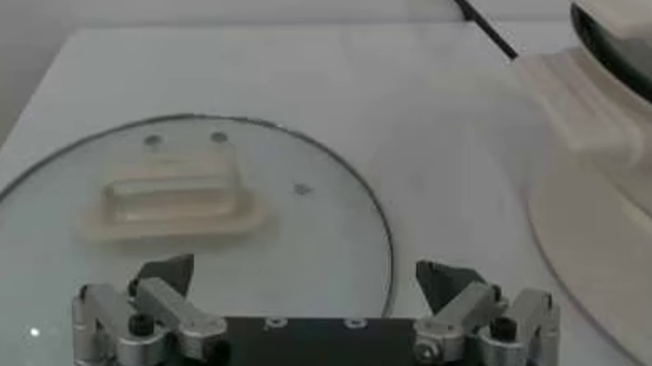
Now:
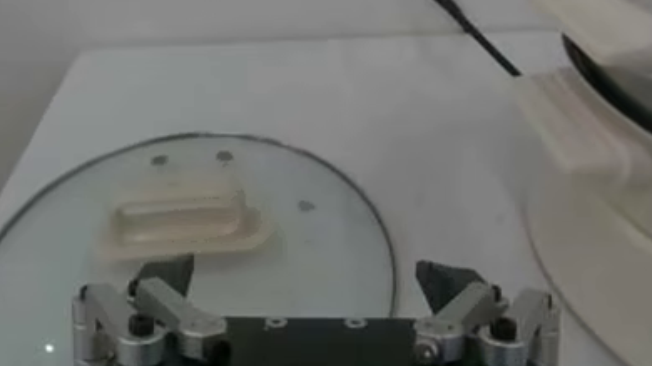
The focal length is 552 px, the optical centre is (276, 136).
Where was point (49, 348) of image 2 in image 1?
[35, 332]
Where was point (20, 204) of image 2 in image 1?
[7, 183]
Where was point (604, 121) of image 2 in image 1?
[615, 100]
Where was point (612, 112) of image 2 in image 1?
[624, 91]
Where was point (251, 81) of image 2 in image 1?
[247, 64]
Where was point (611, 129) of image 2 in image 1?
[622, 109]
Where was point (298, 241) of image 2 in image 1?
[294, 225]
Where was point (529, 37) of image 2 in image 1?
[528, 27]
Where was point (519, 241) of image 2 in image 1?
[519, 228]
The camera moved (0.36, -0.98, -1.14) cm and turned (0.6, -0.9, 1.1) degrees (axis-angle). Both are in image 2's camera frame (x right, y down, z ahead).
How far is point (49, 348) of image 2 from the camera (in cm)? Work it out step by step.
In image 1: (35, 332)
Lens distortion: small
With the camera's turn undone = (35, 332) rotated by (-0.6, 0.9, -1.1) degrees = (48, 342)
Shift in y = 342 - 348 = -6 px, too small to triangulate
Estimated depth ≈ 32.1 cm
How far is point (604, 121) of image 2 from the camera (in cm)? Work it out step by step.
In image 1: (615, 100)
Lens distortion: small
With the camera's turn undone = (615, 100) rotated by (-0.6, 0.9, -1.1) degrees = (626, 99)
Shift in x = 626 - 604 = 22 px
Pixels from centre = 626 - 276 = 350 px
Depth = (focal length × move right - pixels from centre × move ahead) / shift = (552 × 0.36 - 350 × (-1.14)) / 22 = (198.72 - (-399)) / 22 = 597.72 / 22 = 27.2 cm
